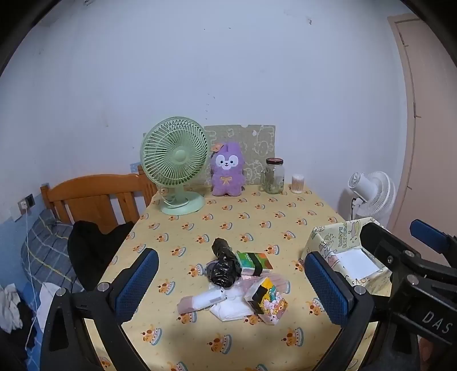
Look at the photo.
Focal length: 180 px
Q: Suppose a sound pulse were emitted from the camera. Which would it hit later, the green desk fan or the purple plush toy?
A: The purple plush toy
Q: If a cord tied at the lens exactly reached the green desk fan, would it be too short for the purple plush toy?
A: Yes
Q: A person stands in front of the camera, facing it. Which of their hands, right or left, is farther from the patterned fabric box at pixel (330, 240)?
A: Right
